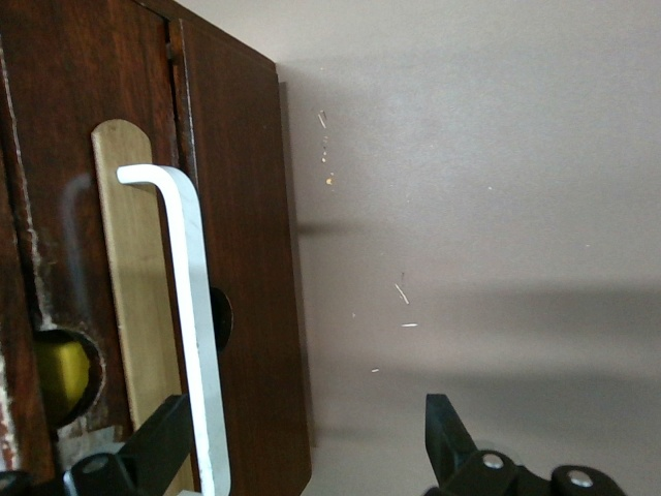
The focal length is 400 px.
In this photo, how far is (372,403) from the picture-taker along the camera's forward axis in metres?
0.31

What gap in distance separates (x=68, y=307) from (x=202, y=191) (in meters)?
0.09

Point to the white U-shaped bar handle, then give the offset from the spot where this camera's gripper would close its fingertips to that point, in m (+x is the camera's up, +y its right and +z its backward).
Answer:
(197, 330), offset (0.030, -0.046, 0.000)

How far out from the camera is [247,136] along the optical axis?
0.26m

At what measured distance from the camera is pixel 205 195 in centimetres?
22.1

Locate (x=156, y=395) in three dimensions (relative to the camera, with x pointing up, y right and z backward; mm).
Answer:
(-66, -82, -185)

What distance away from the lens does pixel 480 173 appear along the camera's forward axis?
0.861 feet

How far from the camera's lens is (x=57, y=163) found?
0.15m

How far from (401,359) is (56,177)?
242 mm

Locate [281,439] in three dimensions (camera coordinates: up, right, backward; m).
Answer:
(-0.138, -0.038, -0.293)

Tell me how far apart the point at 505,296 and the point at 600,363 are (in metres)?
0.07

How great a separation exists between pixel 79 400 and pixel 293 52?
0.26 m

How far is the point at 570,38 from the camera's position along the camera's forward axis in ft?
0.77

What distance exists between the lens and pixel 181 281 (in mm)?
162

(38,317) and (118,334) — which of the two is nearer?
(38,317)

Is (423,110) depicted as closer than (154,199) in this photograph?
No

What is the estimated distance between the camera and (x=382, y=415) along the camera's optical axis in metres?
0.31

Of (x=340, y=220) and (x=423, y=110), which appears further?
(x=340, y=220)
